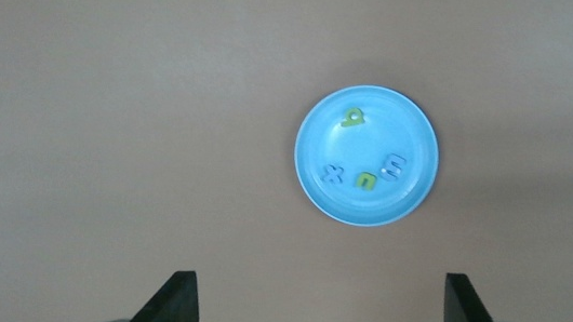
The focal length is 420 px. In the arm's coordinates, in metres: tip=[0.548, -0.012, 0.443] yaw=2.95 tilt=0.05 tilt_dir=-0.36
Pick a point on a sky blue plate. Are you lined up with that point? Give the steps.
Sky blue plate: at (367, 142)
Where the gripper would land: (356, 157)
Gap right in the picture: about 0.016 m
Gap up in the picture: about 0.021 m
Picture right, in the arm's axes = (cos(yaw), sin(yaw)) = (cos(2.95), sin(2.95)) = (-0.982, 0.190)
Picture up, in the arm's axes = (-sin(yaw), cos(yaw)) = (-0.190, -0.982)
Move = gap right * picture right + gap up * picture up = 0.016 * (-0.982, 0.190) + 0.021 * (-0.190, -0.982) = (-0.020, -0.018) m
New position = tip + move = (0.548, -0.012) + (-0.020, -0.018) = (0.528, -0.030) m
Length of the move = sqrt((-0.020)^2 + (-0.018)^2) = 0.027 m
Lined up (within 0.02 m)? 0.027 >= 0.02, so no
